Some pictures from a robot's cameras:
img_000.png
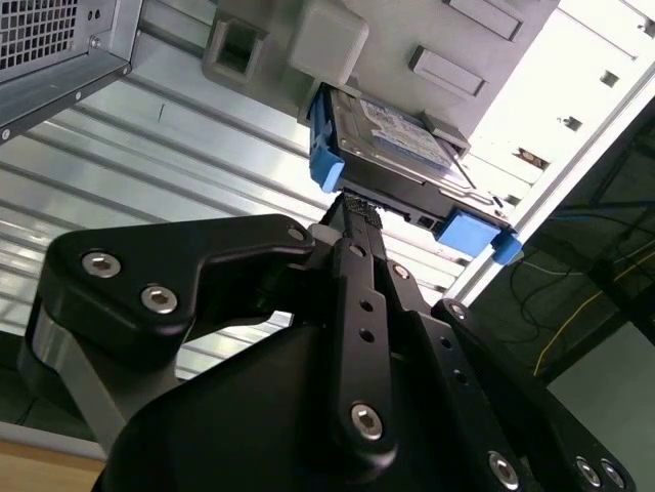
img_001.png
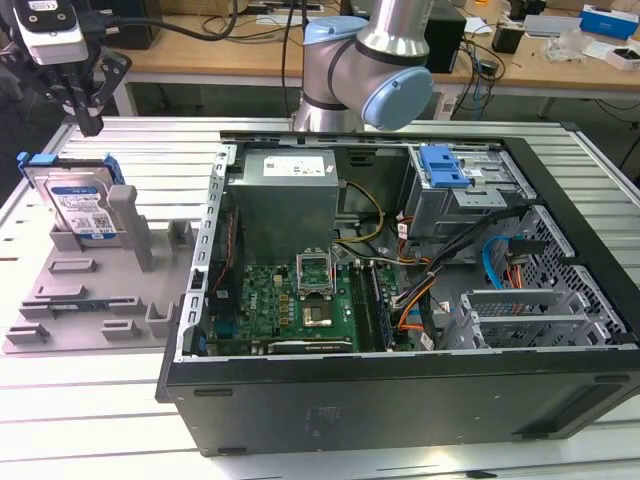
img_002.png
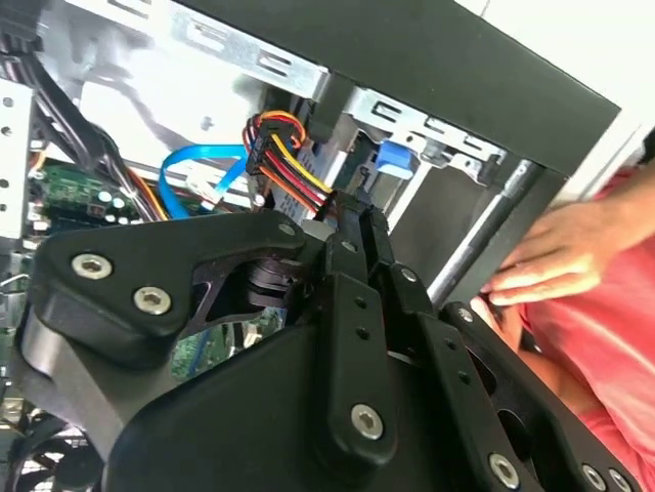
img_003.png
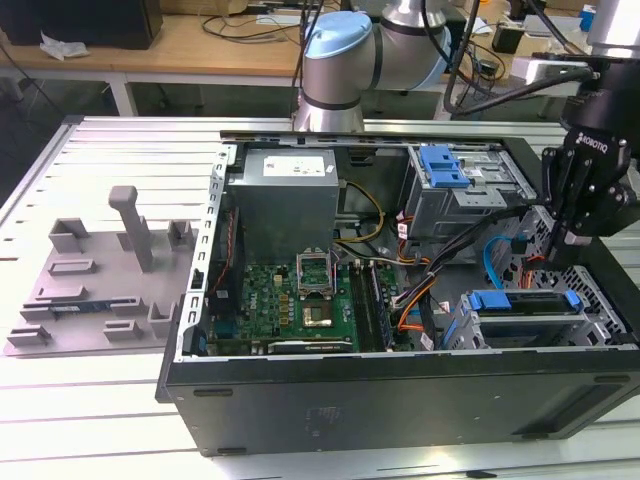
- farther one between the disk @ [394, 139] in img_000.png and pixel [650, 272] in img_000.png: pixel [650, 272] in img_000.png
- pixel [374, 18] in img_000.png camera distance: 287 mm
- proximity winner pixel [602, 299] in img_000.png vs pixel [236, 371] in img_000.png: pixel [236, 371] in img_000.png
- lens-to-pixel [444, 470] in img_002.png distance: 68 mm
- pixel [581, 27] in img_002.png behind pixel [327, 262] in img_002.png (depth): 233 mm
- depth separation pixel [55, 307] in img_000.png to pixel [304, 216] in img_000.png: 319 mm
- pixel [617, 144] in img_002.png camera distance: 429 mm
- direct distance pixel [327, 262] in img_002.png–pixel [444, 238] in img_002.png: 146 mm
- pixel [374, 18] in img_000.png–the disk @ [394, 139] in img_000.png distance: 111 mm
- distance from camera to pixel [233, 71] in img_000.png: 271 mm
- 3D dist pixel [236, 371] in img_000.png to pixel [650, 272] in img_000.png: 1846 mm
